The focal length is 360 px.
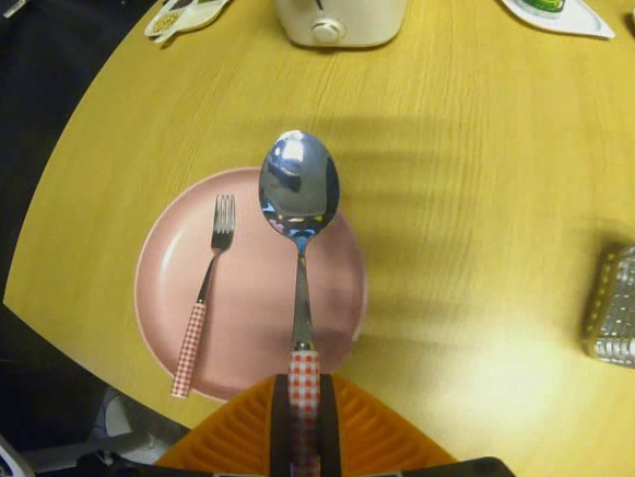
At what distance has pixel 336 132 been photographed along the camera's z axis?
0.32m

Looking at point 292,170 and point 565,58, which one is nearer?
point 292,170

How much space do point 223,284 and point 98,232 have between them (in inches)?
7.99

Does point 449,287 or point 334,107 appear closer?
point 449,287

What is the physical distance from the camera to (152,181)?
0.37 metres

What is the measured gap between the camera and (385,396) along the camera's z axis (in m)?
0.24

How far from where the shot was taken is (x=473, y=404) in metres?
0.22

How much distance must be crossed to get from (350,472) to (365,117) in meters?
0.31

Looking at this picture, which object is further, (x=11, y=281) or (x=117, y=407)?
(x=117, y=407)

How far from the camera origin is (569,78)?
0.26 meters

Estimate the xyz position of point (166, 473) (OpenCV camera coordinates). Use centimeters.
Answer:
(-3.5, 6.3, 6.1)

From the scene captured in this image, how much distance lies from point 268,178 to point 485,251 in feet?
0.57

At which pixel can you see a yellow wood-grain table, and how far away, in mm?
(496, 161), 264 mm

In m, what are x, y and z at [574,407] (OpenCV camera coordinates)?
(0.196, 0.145, 0.188)

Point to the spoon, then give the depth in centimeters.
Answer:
(300, 195), 17.5 centimeters

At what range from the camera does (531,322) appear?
0.733 feet

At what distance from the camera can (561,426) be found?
0.614 ft

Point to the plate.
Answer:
[256, 315]

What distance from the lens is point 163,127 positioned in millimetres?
394

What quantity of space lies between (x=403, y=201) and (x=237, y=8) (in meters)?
0.46
